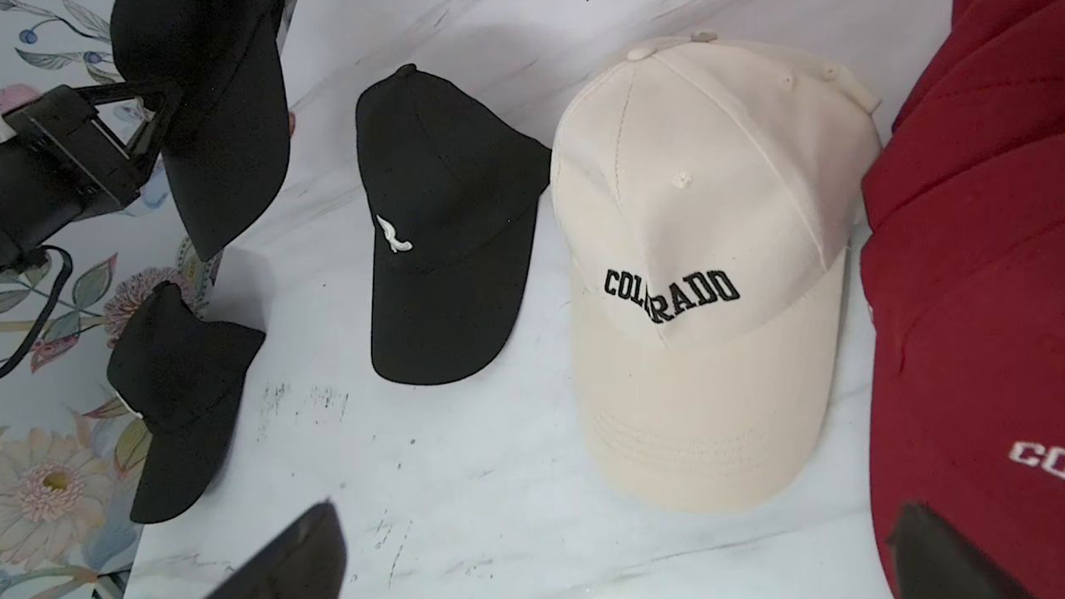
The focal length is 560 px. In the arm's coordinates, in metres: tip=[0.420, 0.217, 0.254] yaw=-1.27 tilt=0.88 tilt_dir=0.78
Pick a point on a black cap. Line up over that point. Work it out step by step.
Black cap: at (452, 173)
Where the gripper would land: (836, 448)
Offset right in the picture ≈ -0.215 m
Offset up in the picture ≈ 0.155 m
Picture right, in the arm's axes = (cos(yaw), sin(yaw)) = (cos(-1.27), sin(-1.27)) = (0.296, -0.955)
Picture up, in the arm's axes = (-sin(yaw), cos(yaw)) = (0.955, 0.296)
Move = offset right × picture right + offset up × picture up = -0.215 × (0.296, -0.955) + 0.155 × (0.955, 0.296) = (0.084, 0.251) m
New position = tip + move = (0.420, 0.217) + (0.084, 0.251) = (0.504, 0.468) m
Length of the move = √(0.084² + 0.251²) = 0.265 m
Lined up to begin with (within 0.02 m)? 0.265 ≥ 0.02, so no
